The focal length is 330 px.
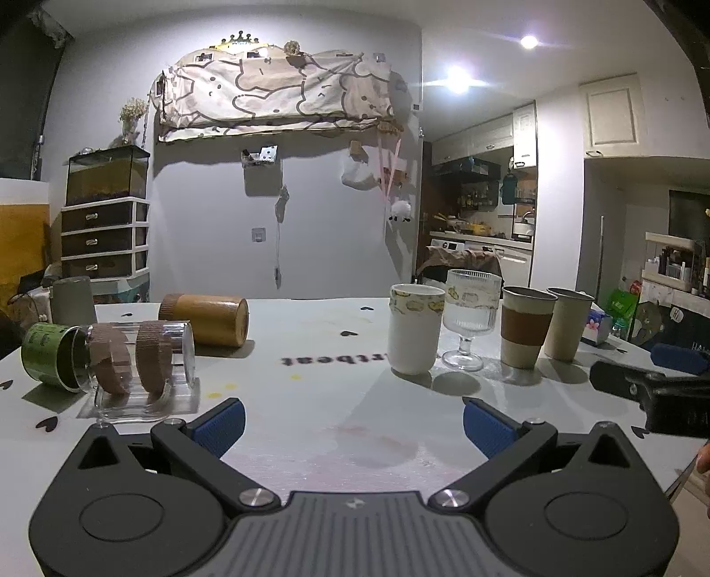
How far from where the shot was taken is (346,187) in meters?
1.267

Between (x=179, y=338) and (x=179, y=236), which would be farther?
(x=179, y=236)

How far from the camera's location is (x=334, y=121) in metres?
1.141

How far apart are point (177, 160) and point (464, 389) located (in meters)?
1.306

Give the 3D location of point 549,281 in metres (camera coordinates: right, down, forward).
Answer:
(1.244, -0.272, 1.838)

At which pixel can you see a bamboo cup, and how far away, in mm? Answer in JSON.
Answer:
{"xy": [204, 319], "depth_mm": 412}

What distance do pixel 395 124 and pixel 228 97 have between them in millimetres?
690

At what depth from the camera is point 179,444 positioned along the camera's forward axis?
0.258 feet

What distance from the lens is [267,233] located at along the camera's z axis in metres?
1.252

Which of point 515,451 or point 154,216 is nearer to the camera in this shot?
point 515,451

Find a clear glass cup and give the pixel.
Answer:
(137, 360)

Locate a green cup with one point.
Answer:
(44, 356)

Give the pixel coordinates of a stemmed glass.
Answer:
(471, 323)

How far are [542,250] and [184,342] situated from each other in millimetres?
2170

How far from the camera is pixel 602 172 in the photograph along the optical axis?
1432mm

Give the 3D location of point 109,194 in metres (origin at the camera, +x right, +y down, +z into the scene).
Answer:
(-0.870, -0.462, 0.876)

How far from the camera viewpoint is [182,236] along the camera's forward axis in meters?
1.165

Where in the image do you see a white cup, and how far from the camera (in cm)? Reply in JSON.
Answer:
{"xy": [415, 327], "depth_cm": 37.0}

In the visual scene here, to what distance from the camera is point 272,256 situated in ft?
4.211

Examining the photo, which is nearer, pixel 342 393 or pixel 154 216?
pixel 342 393

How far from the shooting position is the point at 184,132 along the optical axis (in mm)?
1005

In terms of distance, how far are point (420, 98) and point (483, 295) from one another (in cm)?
128.3
